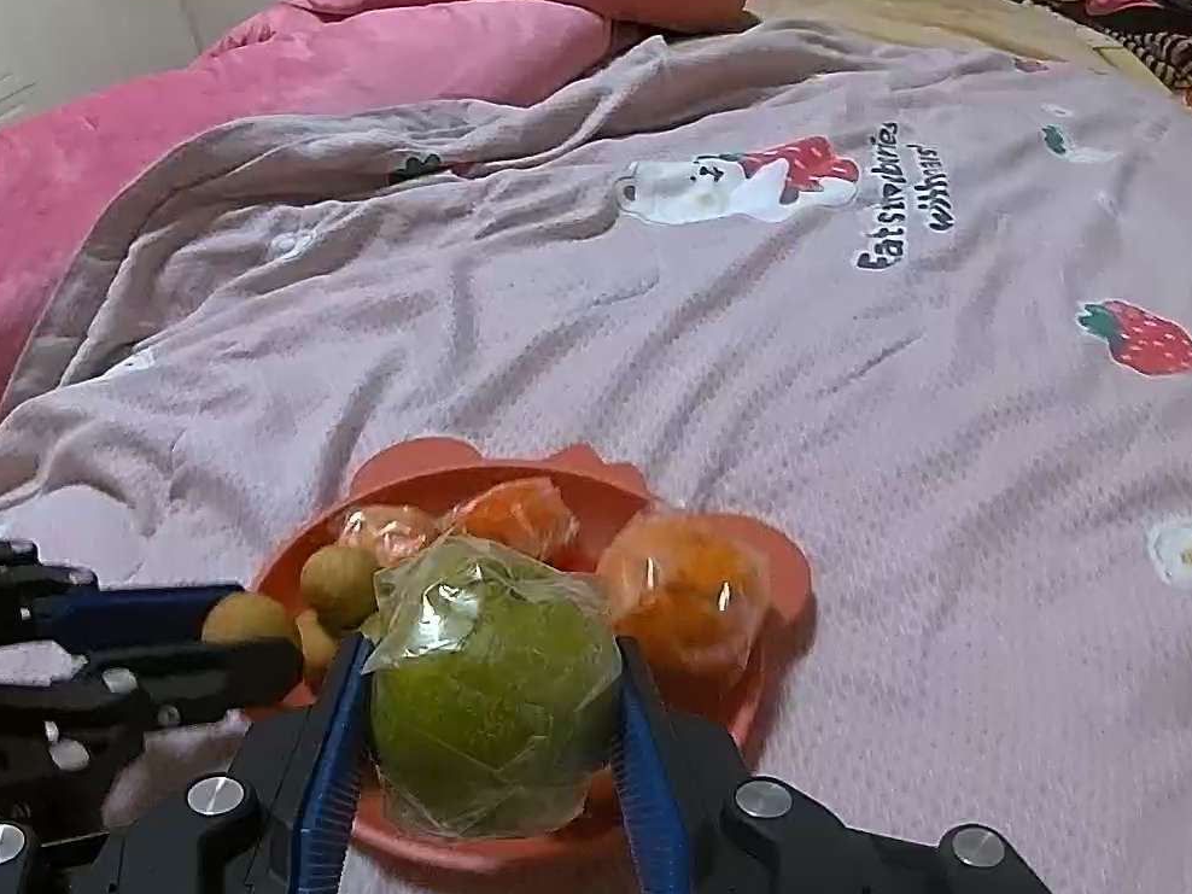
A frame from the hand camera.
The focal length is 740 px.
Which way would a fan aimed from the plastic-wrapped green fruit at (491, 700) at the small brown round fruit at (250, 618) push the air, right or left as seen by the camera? left
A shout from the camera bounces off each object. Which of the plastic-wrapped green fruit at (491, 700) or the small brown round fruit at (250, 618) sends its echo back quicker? the plastic-wrapped green fruit
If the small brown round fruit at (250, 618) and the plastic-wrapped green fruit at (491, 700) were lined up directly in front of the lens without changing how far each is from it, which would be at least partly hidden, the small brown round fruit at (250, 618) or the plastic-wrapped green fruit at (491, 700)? the small brown round fruit
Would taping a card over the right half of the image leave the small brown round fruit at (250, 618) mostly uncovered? yes
